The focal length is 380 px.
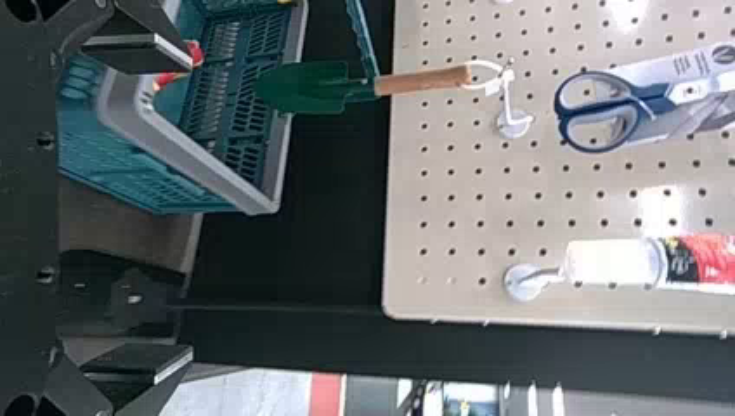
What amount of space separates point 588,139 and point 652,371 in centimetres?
23.2

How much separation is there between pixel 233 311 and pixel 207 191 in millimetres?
166

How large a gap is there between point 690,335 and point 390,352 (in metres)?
0.287

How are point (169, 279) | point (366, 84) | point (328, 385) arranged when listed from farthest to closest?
point (328, 385) → point (169, 279) → point (366, 84)

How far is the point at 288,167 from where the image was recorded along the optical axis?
0.495 metres

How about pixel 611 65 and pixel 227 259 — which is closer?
pixel 611 65

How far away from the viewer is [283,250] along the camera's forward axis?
18.21 inches

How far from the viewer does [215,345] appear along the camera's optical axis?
0.445 meters

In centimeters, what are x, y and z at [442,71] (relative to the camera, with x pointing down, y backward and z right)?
(-11.7, -32.6, 6.0)

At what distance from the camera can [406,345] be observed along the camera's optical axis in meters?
0.402

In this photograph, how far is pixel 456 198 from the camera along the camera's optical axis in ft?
1.304

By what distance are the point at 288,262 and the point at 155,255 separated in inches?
5.96

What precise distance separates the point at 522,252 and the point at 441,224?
84mm

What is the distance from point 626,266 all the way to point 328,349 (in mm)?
299

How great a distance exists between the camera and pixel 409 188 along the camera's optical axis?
1.352ft

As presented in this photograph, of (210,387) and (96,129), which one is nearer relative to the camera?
(96,129)

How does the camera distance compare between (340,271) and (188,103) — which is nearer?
(340,271)

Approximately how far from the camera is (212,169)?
0.298 meters

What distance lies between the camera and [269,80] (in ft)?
1.277

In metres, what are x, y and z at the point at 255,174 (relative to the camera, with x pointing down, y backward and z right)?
(-0.036, -0.420, -0.131)

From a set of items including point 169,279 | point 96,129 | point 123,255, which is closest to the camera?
point 96,129

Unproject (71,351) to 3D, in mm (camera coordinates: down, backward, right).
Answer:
(131, -337, -272)

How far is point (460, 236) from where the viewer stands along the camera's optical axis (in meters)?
0.385
